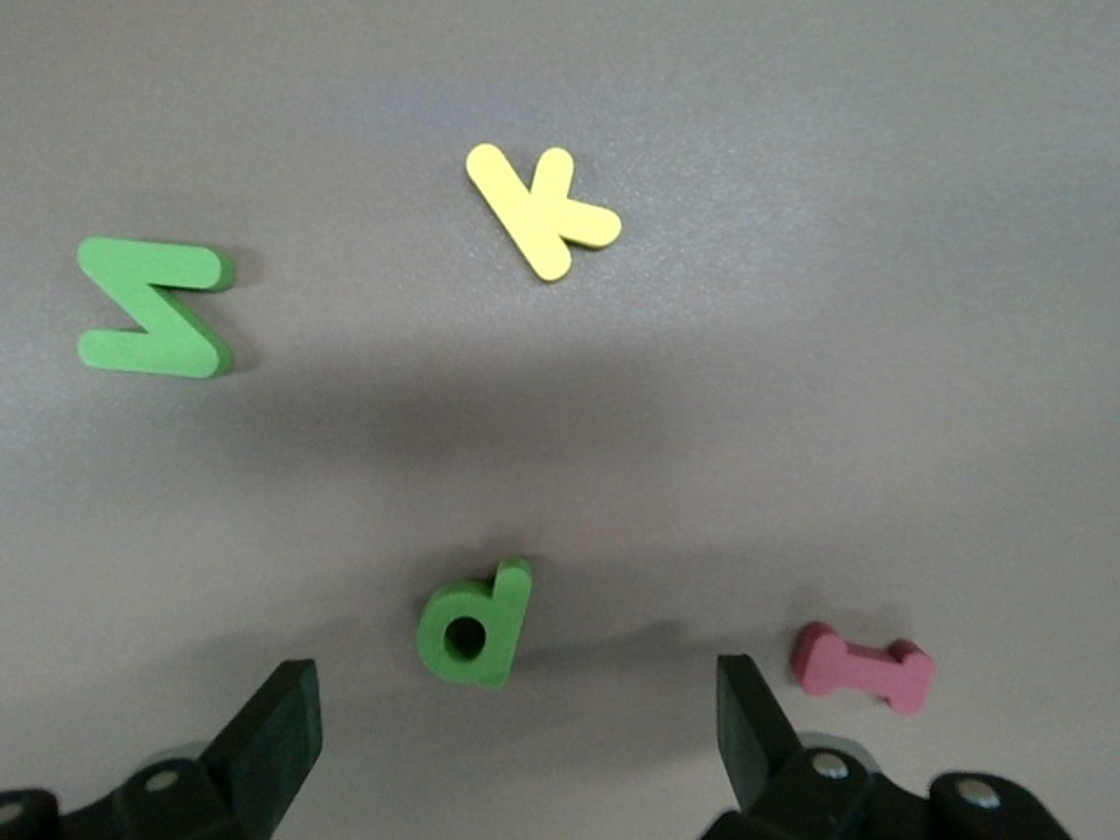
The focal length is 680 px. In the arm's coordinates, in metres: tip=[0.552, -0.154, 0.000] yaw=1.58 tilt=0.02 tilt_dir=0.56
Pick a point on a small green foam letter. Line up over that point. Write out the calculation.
Small green foam letter: at (468, 634)
Going straight down, the gripper lands at: (518, 668)
Offset right in the picture ≈ -0.013 m
Offset up in the picture ≈ 0.006 m
Picture right, in the arm's axes = (cos(yaw), sin(yaw)) = (cos(1.58), sin(1.58)) = (-0.009, 1.000)
Picture up, in the arm's axes = (-sin(yaw), cos(yaw)) = (-1.000, -0.009)
Move = offset right × picture right + offset up × picture up = -0.013 × (-0.009, 1.000) + 0.006 × (-1.000, -0.009) = (-0.006, -0.013) m
New position = tip + move = (0.552, -0.154) + (-0.006, -0.013) = (0.546, -0.167) m
Distance to move = √((-0.006)² + (-0.013)²) = 0.014 m
Already lined up (within 0.02 m)? 0.014 < 0.02, so yes
